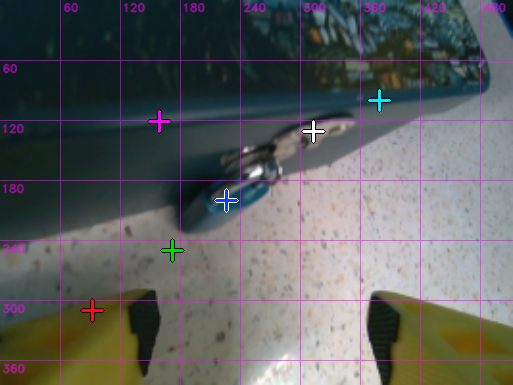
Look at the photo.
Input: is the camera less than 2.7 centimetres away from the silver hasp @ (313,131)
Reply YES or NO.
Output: NO
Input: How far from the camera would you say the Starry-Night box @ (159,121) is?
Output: About 4.0 centimetres
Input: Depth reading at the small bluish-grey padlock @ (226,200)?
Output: About 9.3 centimetres
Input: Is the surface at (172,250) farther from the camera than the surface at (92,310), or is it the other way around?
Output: The surface at (172,250)
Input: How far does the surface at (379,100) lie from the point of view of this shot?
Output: About 6.7 centimetres
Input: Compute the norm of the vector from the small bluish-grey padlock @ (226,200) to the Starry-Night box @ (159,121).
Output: About 5.4 centimetres
